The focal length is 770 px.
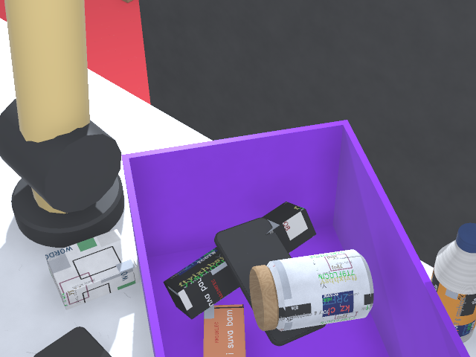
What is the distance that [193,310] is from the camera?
0.839m

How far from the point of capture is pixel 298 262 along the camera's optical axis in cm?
77.2

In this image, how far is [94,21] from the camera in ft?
8.740

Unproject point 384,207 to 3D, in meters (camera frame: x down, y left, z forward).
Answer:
(0.030, -0.149, 0.789)

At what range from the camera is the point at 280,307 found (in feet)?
2.464

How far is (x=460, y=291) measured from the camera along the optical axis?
31.54 inches

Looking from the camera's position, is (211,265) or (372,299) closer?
(372,299)

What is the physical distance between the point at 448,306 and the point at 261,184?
0.253m

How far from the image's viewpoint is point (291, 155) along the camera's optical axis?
897mm

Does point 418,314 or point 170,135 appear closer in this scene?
point 418,314

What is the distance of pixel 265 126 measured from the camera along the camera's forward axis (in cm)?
162.5

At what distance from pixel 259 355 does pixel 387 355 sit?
140 mm

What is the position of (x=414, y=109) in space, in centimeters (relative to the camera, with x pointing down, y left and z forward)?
(-11.7, -30.1, 132.0)

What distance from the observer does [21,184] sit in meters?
1.014

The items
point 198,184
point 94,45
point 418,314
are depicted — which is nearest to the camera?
point 418,314

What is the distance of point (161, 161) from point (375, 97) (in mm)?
617

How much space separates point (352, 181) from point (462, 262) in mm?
160

